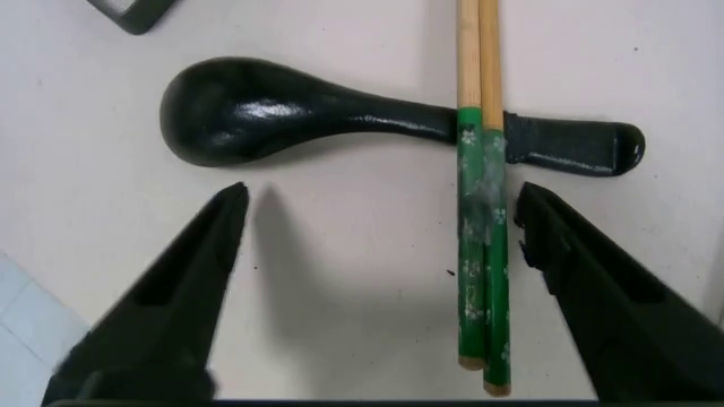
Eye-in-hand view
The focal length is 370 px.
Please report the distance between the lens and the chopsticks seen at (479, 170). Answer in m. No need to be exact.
0.10 meters

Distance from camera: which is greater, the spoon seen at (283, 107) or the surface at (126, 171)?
the surface at (126, 171)

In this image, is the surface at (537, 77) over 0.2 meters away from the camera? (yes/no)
no

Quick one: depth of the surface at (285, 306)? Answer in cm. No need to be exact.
12 centimeters

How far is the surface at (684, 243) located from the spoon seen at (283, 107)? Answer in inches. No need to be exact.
5 inches

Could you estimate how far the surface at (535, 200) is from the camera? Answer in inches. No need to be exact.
4 inches

